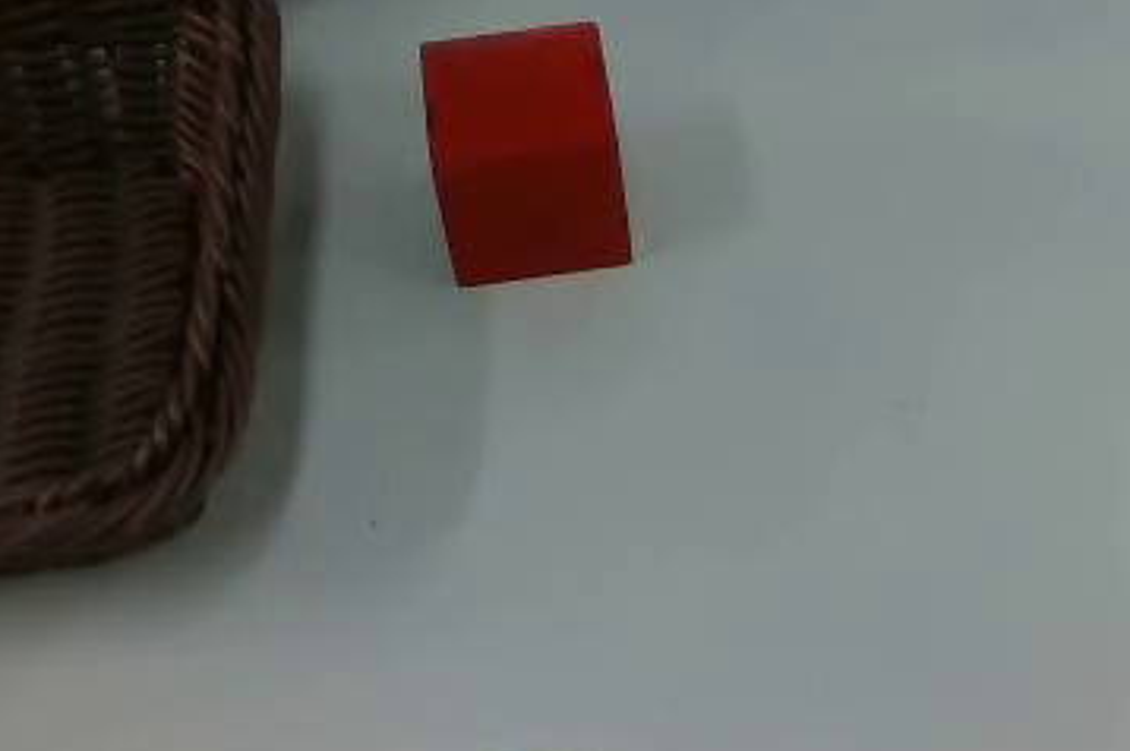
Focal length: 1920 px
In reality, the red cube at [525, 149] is 1.9in wide.
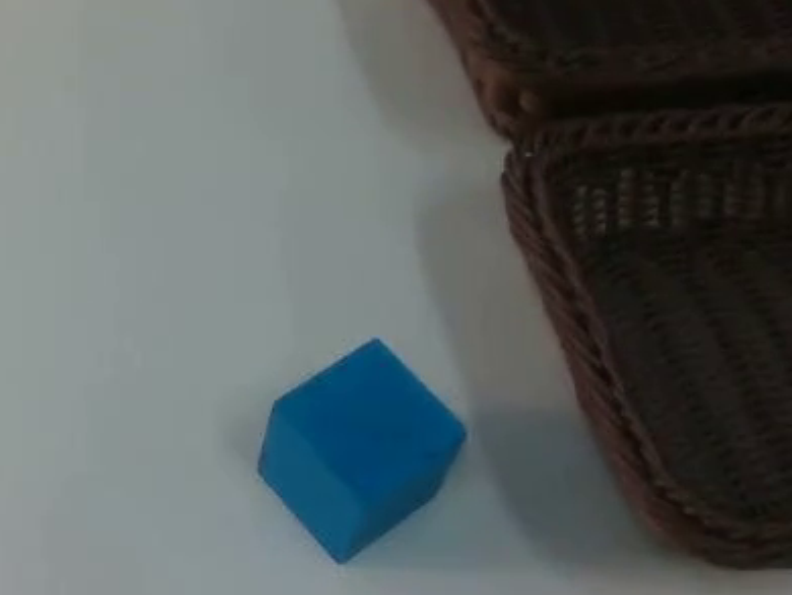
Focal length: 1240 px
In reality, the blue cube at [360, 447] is 2.6in wide.
